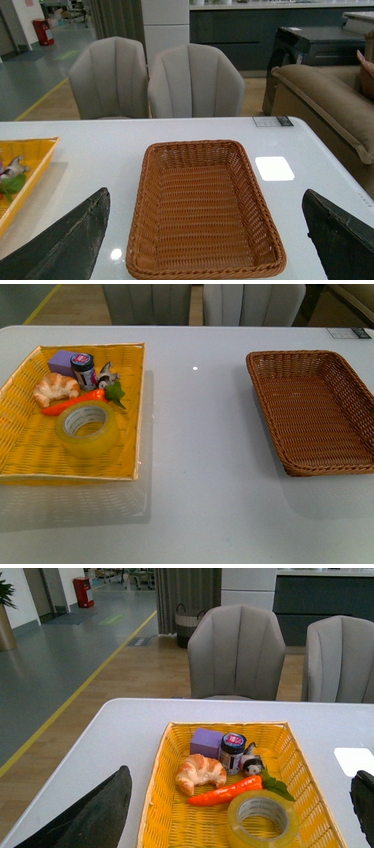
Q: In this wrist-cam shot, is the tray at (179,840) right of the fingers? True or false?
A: False.
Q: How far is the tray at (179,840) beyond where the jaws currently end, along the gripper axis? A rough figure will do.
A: 20 centimetres.
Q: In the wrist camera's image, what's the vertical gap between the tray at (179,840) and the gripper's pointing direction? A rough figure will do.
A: Down by 31 centimetres.
